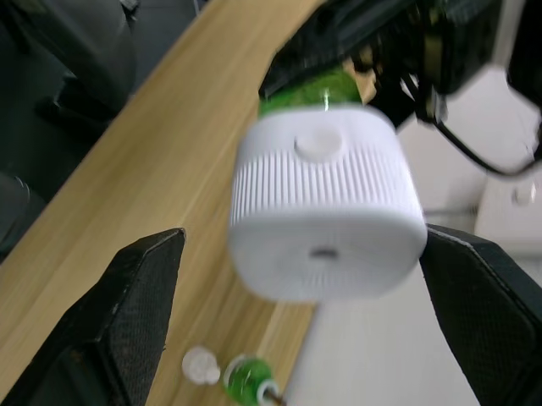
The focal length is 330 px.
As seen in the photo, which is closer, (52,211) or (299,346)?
(52,211)

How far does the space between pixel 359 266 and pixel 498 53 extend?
115 mm

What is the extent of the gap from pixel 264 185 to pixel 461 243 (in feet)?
0.16

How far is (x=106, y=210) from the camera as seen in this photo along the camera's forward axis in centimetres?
28.6

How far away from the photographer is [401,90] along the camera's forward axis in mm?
160

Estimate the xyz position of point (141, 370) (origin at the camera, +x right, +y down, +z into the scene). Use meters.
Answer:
(-0.027, 0.035, 0.069)

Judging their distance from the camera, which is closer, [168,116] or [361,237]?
[361,237]

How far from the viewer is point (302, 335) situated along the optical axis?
37.8 cm

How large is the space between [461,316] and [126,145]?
0.29 metres

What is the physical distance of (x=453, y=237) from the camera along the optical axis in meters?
0.08

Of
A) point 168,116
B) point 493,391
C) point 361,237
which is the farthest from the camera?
point 168,116

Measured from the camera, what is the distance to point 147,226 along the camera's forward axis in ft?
0.99

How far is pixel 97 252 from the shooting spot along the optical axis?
0.28 m

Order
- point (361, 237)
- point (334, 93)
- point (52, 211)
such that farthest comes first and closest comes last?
point (52, 211), point (334, 93), point (361, 237)

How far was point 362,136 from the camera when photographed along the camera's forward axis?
93mm

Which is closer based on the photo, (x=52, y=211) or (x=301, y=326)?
(x=52, y=211)

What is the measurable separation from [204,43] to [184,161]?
131 mm

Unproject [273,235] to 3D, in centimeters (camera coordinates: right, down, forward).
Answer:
(0.1, 0.8, 8.8)

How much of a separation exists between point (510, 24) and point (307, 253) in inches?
4.81

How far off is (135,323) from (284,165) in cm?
5.2

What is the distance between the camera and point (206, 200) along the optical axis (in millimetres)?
334

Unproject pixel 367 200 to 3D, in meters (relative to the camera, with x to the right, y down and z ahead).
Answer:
(0.023, -0.001, 0.081)

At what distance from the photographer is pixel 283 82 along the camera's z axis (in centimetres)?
10.8
